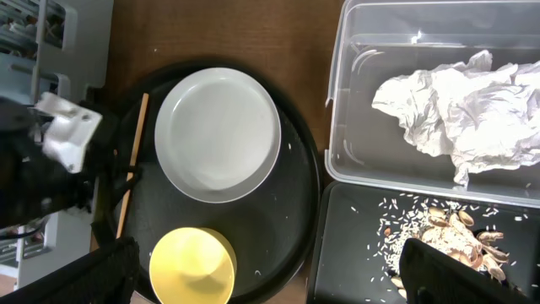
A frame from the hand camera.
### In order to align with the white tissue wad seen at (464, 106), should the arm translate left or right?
Right

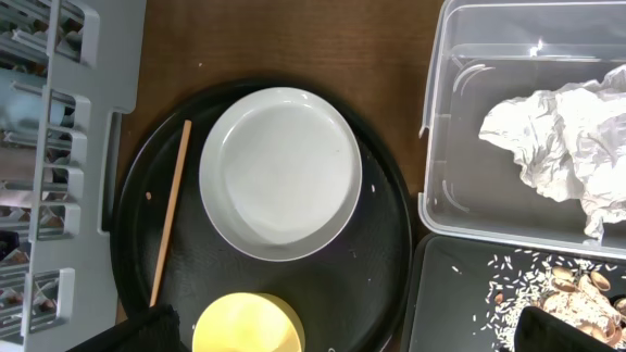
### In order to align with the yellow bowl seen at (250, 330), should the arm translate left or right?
Left

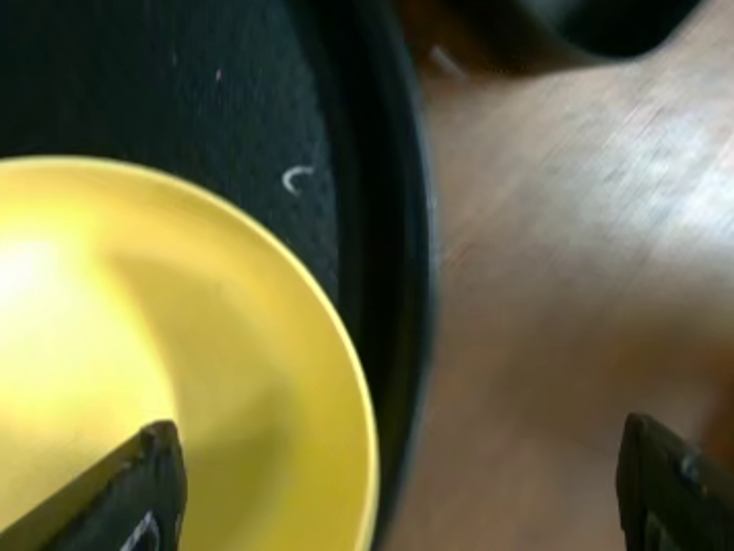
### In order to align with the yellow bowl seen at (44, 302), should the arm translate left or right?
Left

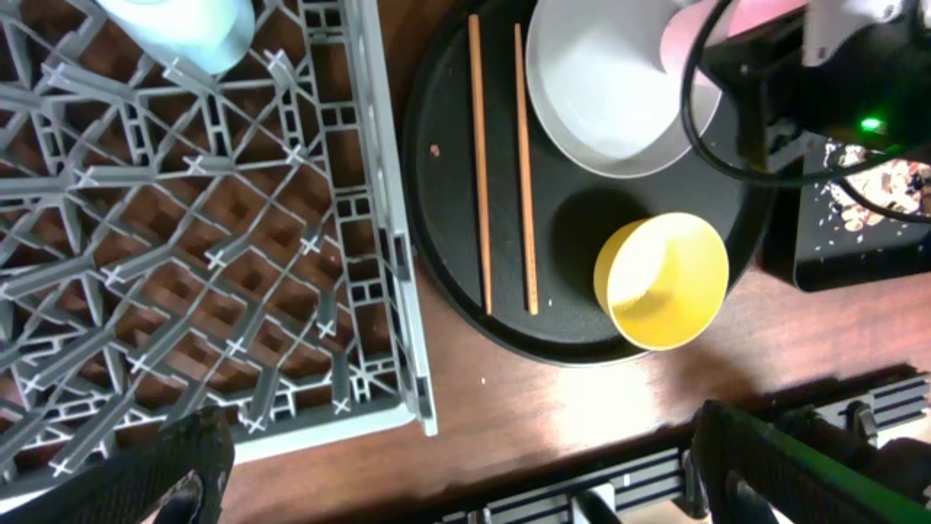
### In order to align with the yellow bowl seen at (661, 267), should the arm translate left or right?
Right

